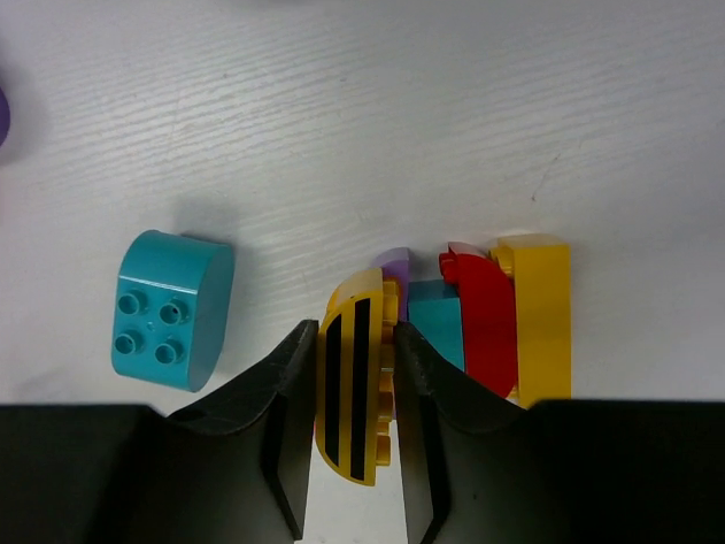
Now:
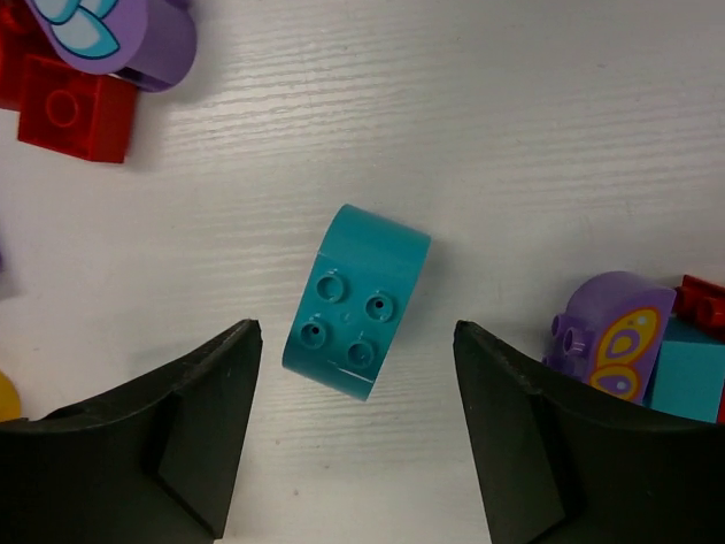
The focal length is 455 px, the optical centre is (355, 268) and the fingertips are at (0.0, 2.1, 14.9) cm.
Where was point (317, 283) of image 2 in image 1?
[118, 301]
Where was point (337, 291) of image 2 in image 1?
[136, 305]
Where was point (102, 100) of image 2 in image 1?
out of view
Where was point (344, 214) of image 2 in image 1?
[141, 239]
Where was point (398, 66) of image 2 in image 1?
[180, 104]
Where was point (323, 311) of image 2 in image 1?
[131, 323]
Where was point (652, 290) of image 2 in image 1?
[390, 262]
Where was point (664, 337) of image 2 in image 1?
[409, 299]
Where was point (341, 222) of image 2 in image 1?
[138, 247]
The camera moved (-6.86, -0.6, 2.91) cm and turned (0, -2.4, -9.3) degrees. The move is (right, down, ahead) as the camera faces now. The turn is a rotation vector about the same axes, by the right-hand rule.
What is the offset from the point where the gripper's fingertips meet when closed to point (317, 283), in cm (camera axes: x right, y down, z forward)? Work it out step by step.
Match in image 1: (118, 301)
Lens distortion: small
With the camera's turn undone = (118, 301) rotated by (0, 2.4, 9.3) degrees = (140, 264)
Disparity in x = 140 - 317 = -177 px
Pixels from centre = 140 - 355 = -215 px
Depth = (focal length × move right - pixels from centre × move ahead) / disparity = (455 × (-6.86) - (-215) × 2.91) / (-177) = (-3121.3 - (-625.65)) / (-177) = -2495.65 / (-177) = 14.1 cm
Right of the camera = (x - centre x) × depth / focal length = (317 - 355) × 14.1 / 455 = -1.2 cm
Down from the camera = (y - centre y) × depth / focal length = (283 - 268) × 14.1 / 455 = 0.5 cm
From the fingertips = (right, down, depth) - fingertips = (-1.2, 0.5, 14.1) - (0.0, 2.1, 14.9) = (-1.2, -1.6, -0.8) cm
Between the fingers? maybe
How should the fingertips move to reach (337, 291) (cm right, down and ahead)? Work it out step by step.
Match in image 1: (136, 305)
Lens distortion: small
With the camera's turn undone = (136, 305) rotated by (0, 2.4, 9.3) degrees = (156, 271)
Disparity in x = 156 - 337 = -181 px
Pixels from centre = 156 - 355 = -199 px
Depth = (focal length × move right - pixels from centre × move ahead) / disparity = (455 × (-6.86) - (-199) × 2.91) / (-181) = (-3121.3 - (-579.09)) / (-181) = -2542.21 / (-181) = 14.0 cm
Right of the camera = (x - centre x) × depth / focal length = (337 - 355) × 14.0 / 455 = -0.6 cm
Down from the camera = (y - centre y) × depth / focal length = (291 - 268) × 14.0 / 455 = 0.7 cm
From the fingertips = (right, down, depth) - fingertips = (-0.6, 0.7, 14.0) - (0.0, 2.1, 14.9) = (-0.6, -1.4, -0.9) cm
Between the fingers? maybe
